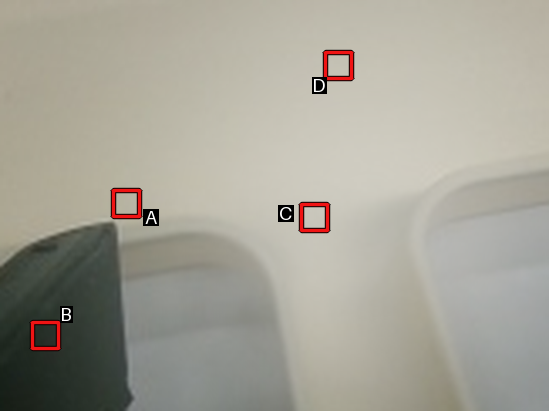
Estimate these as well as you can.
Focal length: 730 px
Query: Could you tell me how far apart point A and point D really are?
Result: Roughly 5.6 cm.
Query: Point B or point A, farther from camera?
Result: Point A.
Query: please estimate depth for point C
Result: Roughly 14.5 cm.
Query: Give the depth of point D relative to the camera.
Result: Roughly 16.4 cm.
